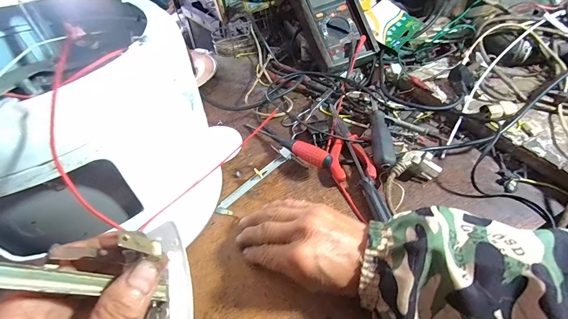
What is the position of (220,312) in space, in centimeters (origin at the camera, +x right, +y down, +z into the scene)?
(-6.1, 14.8, 27.3)

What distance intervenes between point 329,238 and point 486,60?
450mm

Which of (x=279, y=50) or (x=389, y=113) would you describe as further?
(x=279, y=50)

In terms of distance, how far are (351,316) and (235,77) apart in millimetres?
450

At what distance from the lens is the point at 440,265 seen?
0.22 metres

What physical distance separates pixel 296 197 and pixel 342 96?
0.654 ft

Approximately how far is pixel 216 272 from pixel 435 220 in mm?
221

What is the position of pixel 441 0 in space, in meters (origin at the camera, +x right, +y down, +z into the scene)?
(0.325, -0.329, 0.585)

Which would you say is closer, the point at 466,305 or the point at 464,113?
the point at 466,305

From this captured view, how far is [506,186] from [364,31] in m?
0.34

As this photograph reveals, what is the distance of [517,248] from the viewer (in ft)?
0.72

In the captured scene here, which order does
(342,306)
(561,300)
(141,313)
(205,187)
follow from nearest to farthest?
(141,313)
(561,300)
(342,306)
(205,187)

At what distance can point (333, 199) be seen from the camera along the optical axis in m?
0.36

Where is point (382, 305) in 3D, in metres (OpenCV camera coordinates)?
(0.082, 0.121, 0.235)

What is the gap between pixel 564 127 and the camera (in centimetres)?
37.7

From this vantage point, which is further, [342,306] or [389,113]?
[389,113]

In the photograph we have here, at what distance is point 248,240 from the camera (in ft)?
0.97

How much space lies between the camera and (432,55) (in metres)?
0.56

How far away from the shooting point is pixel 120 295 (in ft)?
0.51

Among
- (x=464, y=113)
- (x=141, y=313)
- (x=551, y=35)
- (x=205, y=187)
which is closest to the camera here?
(x=141, y=313)

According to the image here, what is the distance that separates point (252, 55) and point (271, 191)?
0.36 m

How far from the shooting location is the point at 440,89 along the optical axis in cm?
45.8

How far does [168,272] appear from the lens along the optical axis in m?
0.21
